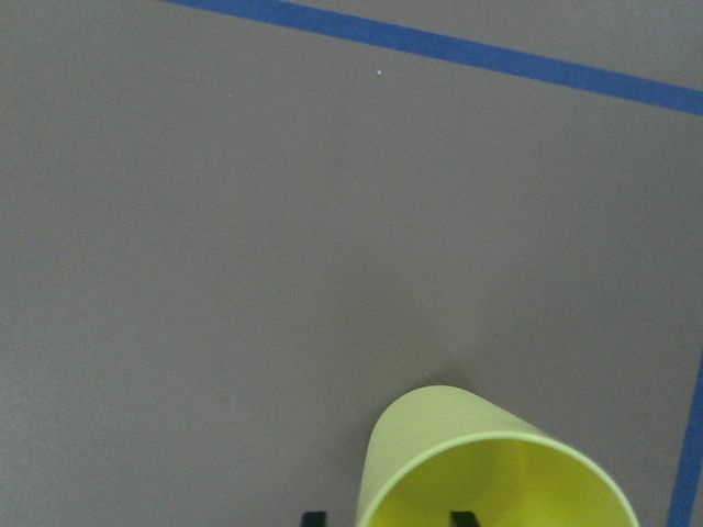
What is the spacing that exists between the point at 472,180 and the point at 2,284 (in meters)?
0.195

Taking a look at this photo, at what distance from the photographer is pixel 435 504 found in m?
0.208

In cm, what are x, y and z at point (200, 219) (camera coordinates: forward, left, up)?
(20.6, 6.1, 1.9)

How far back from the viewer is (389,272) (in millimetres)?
208

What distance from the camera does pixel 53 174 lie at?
20.5cm

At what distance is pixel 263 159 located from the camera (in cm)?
20.6

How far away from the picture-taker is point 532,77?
207 mm

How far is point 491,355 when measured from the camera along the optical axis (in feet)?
0.688

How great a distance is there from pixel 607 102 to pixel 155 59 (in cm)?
18.4

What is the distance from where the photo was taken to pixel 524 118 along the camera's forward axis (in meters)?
0.207

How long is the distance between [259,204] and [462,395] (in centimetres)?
11.0

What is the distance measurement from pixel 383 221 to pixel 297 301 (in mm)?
48

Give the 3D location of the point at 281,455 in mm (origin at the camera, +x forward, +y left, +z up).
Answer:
(209, 29, -78)

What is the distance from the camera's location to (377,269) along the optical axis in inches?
8.18

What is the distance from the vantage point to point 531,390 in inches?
8.29

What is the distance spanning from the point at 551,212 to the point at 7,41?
0.230 meters

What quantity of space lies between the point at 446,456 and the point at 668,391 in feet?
0.319

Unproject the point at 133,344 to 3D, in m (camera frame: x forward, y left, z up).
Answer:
(0.207, 0.089, -0.032)
